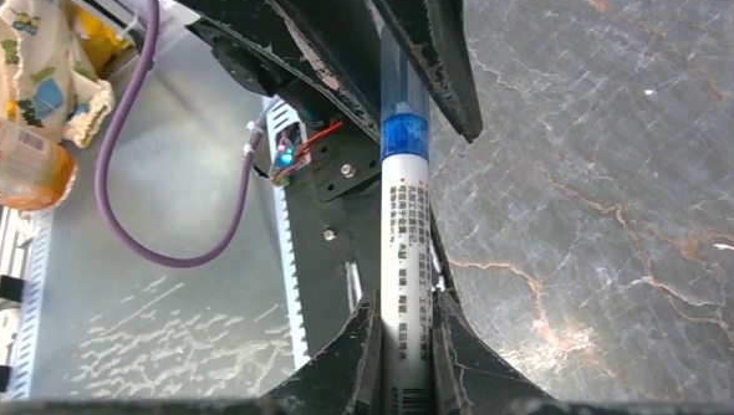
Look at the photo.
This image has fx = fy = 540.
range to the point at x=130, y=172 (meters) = 0.632
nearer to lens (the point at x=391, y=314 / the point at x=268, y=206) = point at x=391, y=314
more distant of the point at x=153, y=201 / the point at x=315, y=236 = point at x=153, y=201
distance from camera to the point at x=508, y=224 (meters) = 0.343
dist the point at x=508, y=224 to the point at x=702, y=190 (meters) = 0.114
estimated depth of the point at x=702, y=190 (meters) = 0.283
